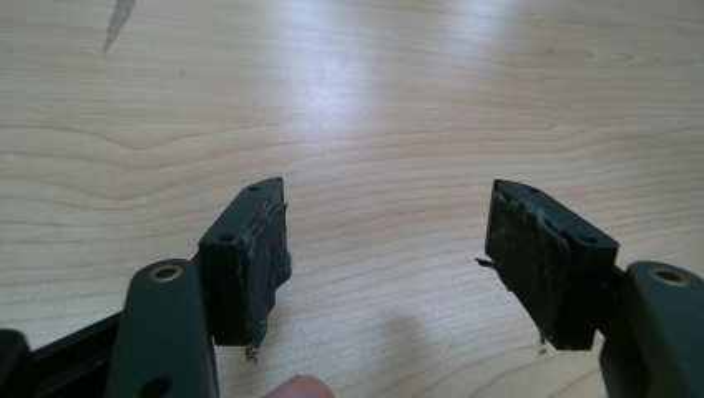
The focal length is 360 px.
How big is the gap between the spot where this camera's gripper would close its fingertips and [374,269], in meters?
0.029

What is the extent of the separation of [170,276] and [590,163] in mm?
214

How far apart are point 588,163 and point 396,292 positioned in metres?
0.146

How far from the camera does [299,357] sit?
0.346 ft

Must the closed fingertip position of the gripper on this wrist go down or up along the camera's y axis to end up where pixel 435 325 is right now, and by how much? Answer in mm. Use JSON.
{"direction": "down", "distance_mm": 40}

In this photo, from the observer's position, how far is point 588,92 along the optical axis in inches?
9.95

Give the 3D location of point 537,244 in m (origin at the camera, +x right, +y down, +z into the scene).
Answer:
(0.040, 0.010, 0.078)

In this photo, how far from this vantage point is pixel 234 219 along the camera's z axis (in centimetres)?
7.4

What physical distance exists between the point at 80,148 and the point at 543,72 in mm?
279

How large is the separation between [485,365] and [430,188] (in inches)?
2.91

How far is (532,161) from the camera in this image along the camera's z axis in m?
0.187

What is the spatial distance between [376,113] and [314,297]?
10.4cm

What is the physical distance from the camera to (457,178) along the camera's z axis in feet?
0.549

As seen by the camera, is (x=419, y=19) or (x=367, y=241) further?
(x=419, y=19)

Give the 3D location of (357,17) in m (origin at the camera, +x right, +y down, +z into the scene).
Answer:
(0.004, -0.125, 0.247)

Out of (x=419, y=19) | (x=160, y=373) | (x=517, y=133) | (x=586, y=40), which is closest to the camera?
(x=160, y=373)

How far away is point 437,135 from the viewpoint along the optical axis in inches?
7.24

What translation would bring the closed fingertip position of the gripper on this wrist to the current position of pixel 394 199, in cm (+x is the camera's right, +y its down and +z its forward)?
(0.8, -0.2, 3.9)

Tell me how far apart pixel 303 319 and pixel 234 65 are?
0.445 feet

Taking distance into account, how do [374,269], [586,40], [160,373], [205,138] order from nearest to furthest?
[160,373] → [374,269] → [205,138] → [586,40]

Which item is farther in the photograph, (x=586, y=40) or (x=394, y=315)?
(x=586, y=40)

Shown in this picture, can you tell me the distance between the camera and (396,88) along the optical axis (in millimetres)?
202

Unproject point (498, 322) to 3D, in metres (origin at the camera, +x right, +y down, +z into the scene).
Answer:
(0.051, 0.043, 0.126)

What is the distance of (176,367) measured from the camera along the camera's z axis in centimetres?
4.7

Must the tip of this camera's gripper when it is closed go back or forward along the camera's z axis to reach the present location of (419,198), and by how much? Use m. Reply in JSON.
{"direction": "forward", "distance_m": 0.043}

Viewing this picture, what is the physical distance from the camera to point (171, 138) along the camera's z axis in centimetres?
14.6

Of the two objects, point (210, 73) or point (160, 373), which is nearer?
point (160, 373)
